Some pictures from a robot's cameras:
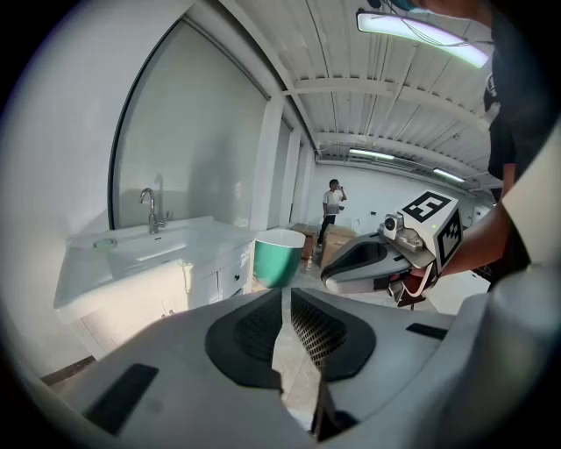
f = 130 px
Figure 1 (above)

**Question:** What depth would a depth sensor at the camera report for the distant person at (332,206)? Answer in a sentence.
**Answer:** I'd say 3.02 m.

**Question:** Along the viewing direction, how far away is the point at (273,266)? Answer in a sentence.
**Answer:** The point at (273,266) sits about 1.18 m away.

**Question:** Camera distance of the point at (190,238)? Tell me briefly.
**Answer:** 0.71 m from the camera.

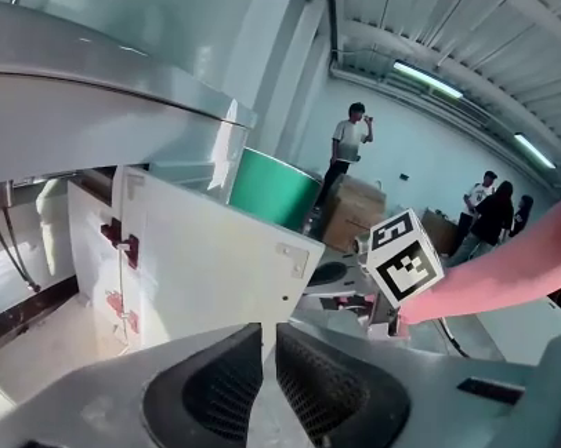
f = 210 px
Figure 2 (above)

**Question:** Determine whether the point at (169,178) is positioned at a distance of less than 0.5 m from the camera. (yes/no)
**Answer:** Yes

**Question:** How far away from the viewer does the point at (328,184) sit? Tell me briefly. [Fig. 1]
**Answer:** Roughly 4.11 m.

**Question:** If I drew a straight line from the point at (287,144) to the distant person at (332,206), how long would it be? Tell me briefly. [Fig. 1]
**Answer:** 1.69 m or so.

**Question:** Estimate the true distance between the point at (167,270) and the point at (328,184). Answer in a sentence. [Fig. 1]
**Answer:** I get 4.46 m.

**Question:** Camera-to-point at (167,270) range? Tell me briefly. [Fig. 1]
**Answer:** Somewhere near 0.34 m.

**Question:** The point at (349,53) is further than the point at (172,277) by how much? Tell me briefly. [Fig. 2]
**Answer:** Something like 2.61 m.

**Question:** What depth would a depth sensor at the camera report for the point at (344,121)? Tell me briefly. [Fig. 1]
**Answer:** Somewhere near 2.19 m.

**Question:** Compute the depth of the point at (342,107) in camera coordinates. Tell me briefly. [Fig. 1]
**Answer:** Roughly 1.78 m.

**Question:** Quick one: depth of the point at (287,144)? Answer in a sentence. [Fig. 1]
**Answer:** The depth is 2.43 m.

